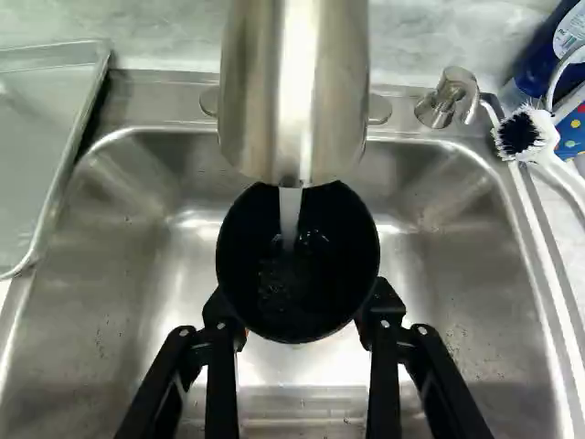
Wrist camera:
whats closer to the camera the spot at pixel x=57, y=343 or the spot at pixel x=358, y=176
Answer in JSON.
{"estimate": "spot at pixel x=57, y=343"}

whats closer to the camera the spot at pixel x=553, y=283 or the spot at pixel x=484, y=314
Answer in JSON.
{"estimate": "spot at pixel x=553, y=283"}

whats closer to the camera the spot at pixel x=221, y=309 or the spot at pixel x=396, y=133
Answer in JSON.
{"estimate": "spot at pixel x=221, y=309"}

Depth estimate for the spot at pixel x=450, y=113, please. I need it in cm. Answer in JSON.
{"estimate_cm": 29.2}

Between the spot at pixel x=484, y=314 and the spot at pixel x=450, y=113, how far is it? I need it in cm. Answer in JSON.
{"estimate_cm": 27.5}

